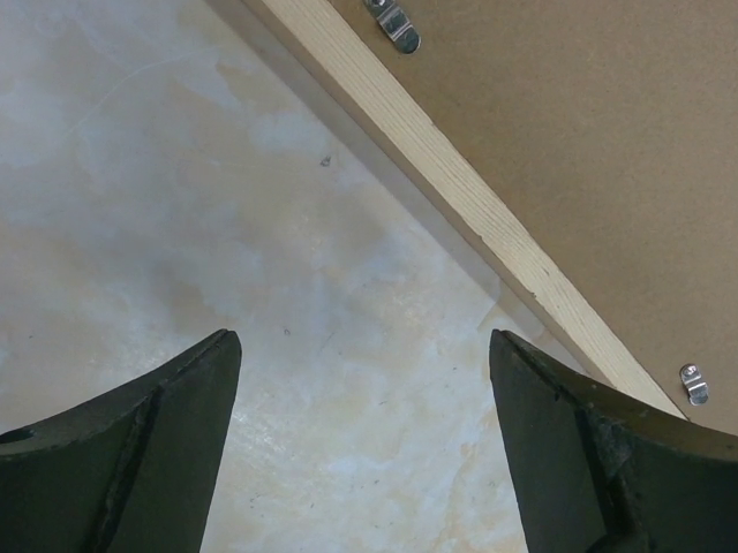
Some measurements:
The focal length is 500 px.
Please identify which of the spot at <629, 107> and the spot at <75, 90> is nearest the camera.
the spot at <75, 90>
For the log: distance between the spot at <629, 107> and the spot at <679, 404>?
0.142 m
I'd like the distance from the camera to the spot at <21, 218>.
0.155 m
What depth does the camera see the spot at <249, 239> at?
0.175 m
What distance is the spot at <256, 115> from the camera at?
0.166 m
